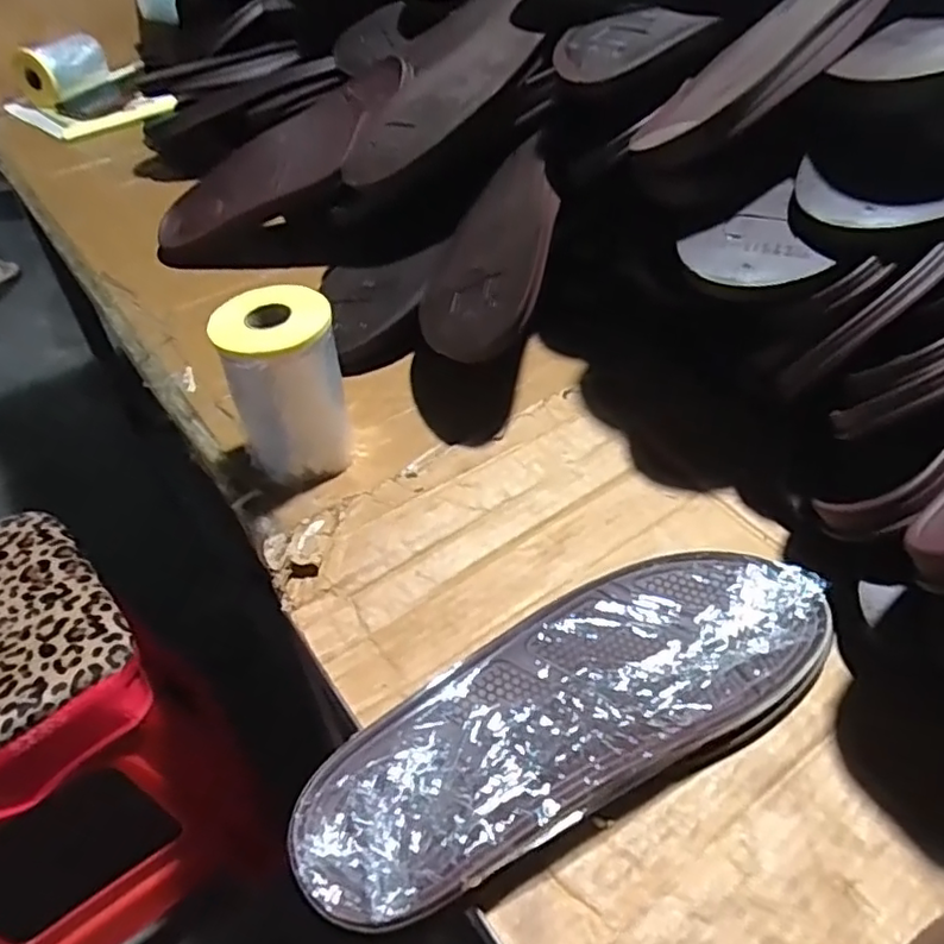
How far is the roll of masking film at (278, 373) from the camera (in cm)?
43.2
